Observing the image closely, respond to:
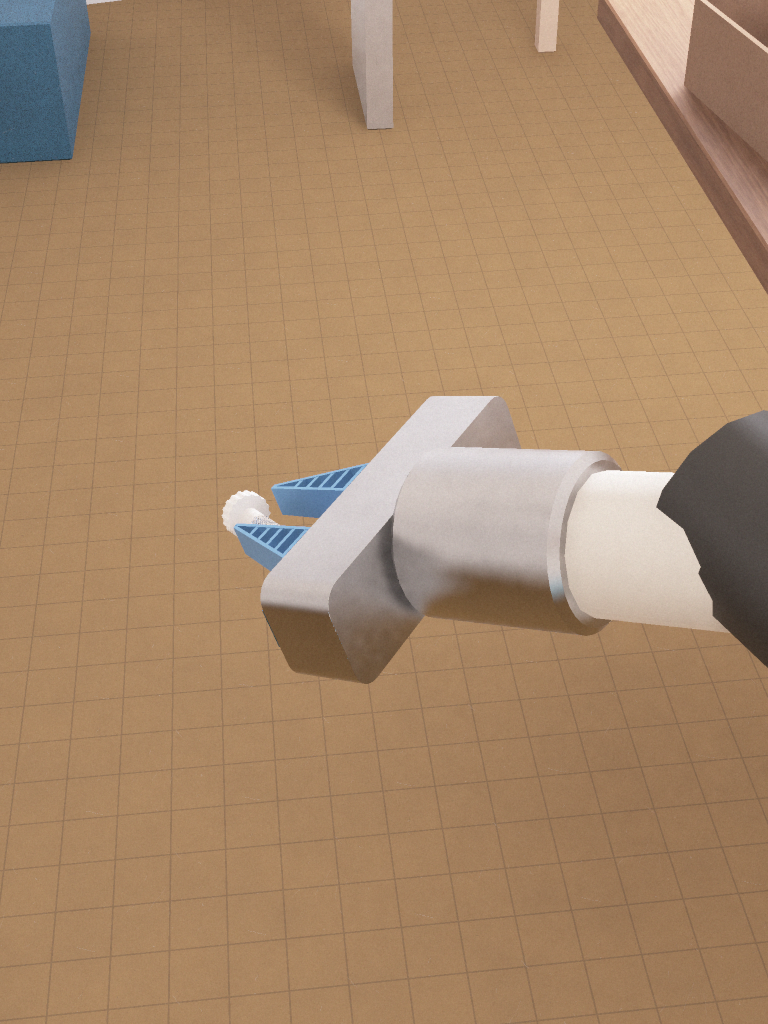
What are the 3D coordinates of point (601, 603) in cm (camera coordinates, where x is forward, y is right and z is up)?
(45.5, 7.1, -3.0)

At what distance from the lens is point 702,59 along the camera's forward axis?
114.1cm

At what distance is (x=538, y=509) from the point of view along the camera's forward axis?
1.488 ft

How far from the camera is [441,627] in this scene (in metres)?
1.630

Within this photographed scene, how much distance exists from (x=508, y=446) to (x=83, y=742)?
3.468ft

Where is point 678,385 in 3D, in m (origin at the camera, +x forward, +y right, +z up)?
(2.005, 0.424, 0.182)

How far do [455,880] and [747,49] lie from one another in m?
0.800

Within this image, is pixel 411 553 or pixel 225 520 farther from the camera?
pixel 225 520

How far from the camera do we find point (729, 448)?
1.398ft

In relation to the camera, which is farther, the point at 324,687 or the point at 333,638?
the point at 324,687

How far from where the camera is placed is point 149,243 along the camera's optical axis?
2345 mm

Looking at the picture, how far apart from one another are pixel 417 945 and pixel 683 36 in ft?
2.865

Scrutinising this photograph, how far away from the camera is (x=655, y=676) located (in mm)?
1565

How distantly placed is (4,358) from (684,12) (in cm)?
117.2

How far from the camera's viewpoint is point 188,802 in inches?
56.55

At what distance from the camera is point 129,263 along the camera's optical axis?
229.4 cm

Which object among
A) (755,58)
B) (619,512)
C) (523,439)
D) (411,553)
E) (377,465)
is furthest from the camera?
(523,439)
